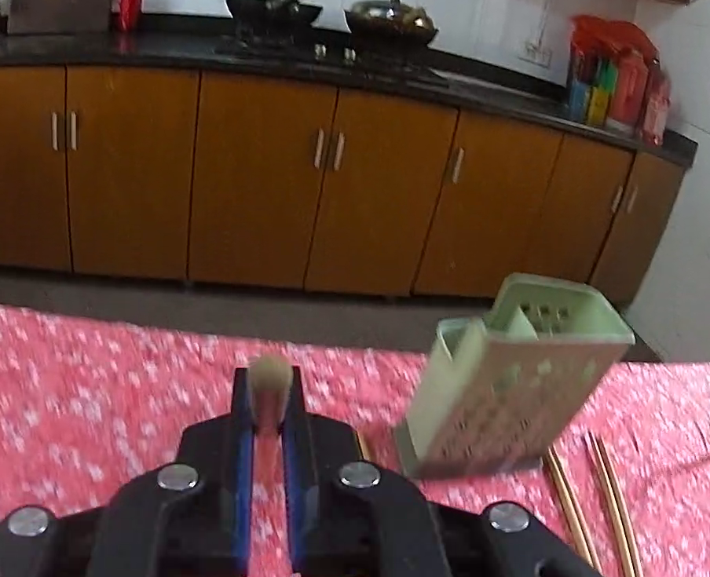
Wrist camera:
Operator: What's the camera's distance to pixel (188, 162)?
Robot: 126.9 centimetres
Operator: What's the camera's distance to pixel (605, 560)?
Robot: 29.6 centimetres
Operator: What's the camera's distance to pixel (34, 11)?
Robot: 126.2 centimetres
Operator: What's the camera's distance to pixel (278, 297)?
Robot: 161.5 centimetres
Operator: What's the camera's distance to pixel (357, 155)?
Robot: 137.5 centimetres
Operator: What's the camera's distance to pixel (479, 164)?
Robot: 147.4 centimetres
